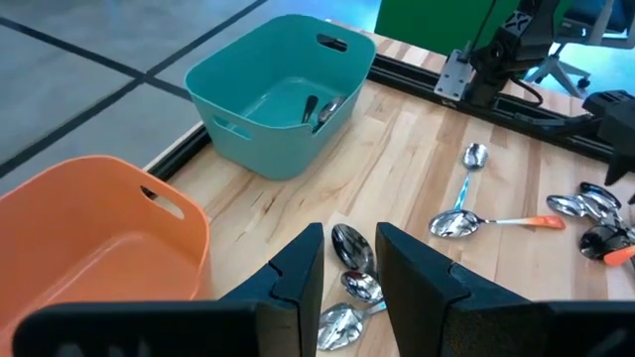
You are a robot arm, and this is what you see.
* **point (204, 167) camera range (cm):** 47.1
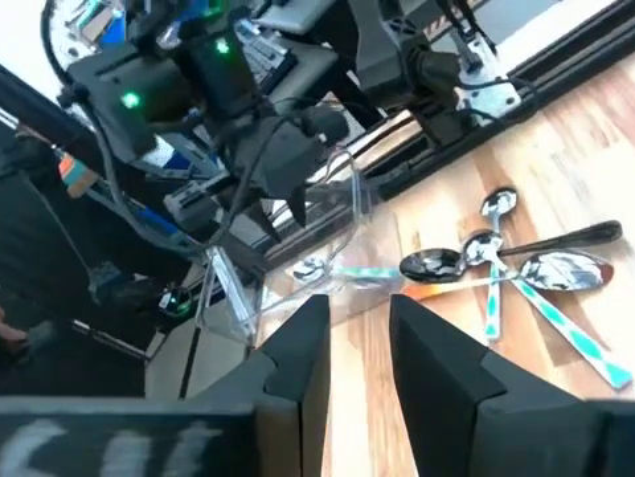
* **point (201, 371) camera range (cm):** 218.9
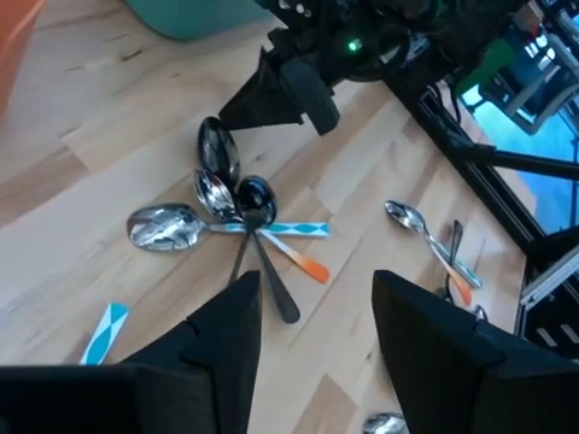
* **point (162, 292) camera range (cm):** 30.1
